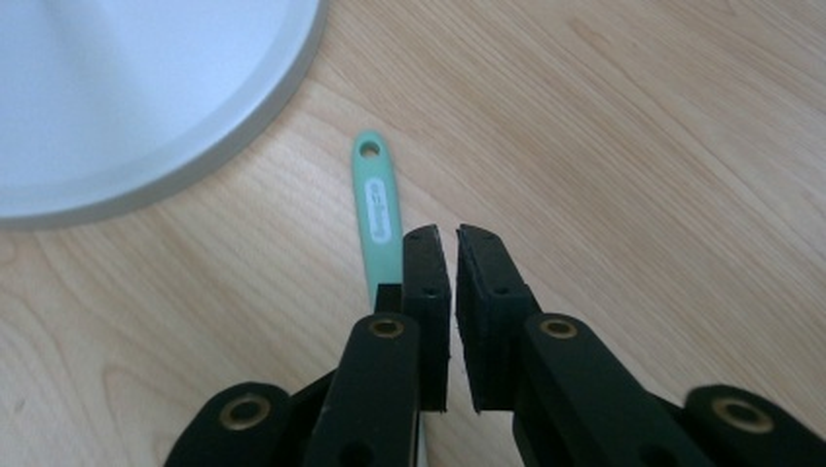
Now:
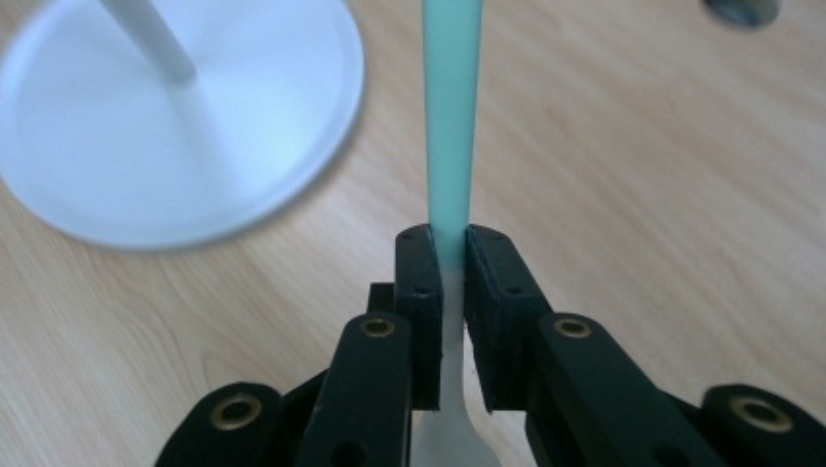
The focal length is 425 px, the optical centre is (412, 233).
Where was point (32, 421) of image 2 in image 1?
out of view
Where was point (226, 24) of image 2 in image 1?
out of view
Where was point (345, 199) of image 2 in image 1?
[303, 142]
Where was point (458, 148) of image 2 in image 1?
moved
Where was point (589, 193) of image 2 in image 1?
[632, 123]
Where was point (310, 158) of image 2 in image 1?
[250, 85]
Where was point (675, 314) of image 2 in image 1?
[757, 278]
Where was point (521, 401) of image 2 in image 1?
on the gripper
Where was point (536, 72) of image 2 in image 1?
out of view
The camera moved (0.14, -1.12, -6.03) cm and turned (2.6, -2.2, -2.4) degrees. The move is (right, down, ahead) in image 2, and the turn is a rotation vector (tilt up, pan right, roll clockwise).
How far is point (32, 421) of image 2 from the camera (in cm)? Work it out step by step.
Same point in image 1: out of view, so can't triangulate
Estimated depth ≈ 18.8 cm
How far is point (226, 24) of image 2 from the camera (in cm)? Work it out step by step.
Same point in image 1: out of view, so can't triangulate
Estimated depth ≈ 25.7 cm
